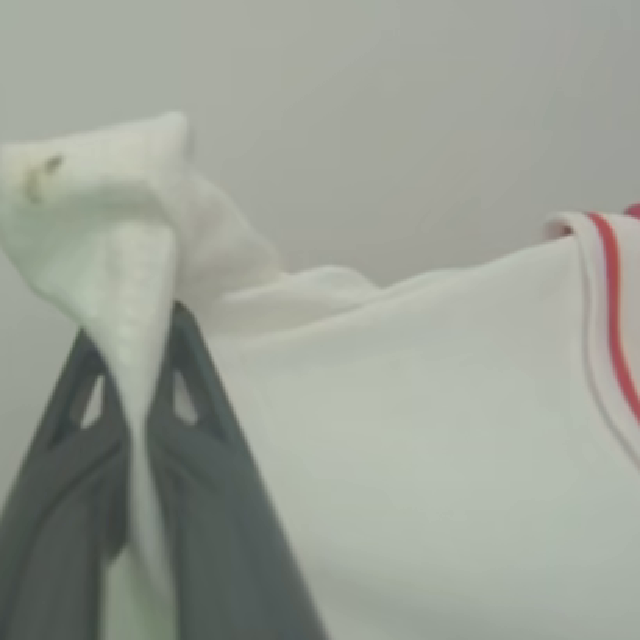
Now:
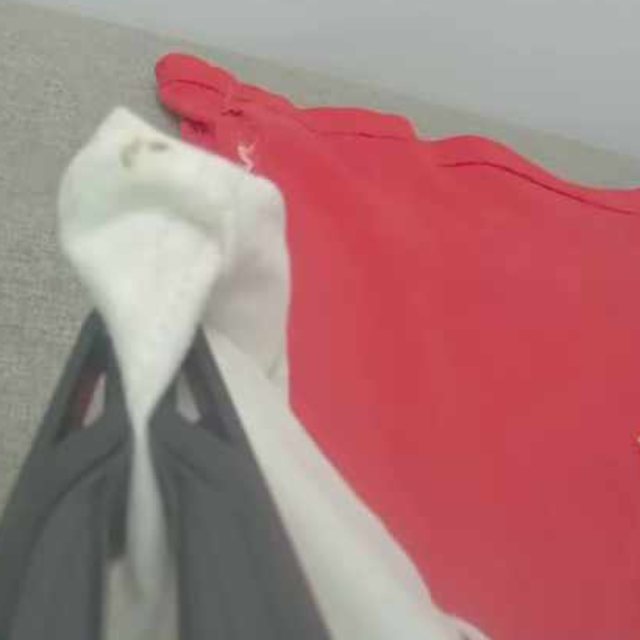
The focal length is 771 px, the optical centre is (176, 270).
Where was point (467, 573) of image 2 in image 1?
out of view
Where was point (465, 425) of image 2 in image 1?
out of view
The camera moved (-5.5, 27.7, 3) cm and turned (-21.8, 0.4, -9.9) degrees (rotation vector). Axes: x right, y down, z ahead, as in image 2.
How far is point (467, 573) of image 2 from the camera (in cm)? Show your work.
Same point in image 1: out of view, so can't triangulate
Estimated depth ≈ 18.0 cm
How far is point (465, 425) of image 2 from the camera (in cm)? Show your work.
Same point in image 1: out of view, so can't triangulate
Estimated depth ≈ 21.5 cm
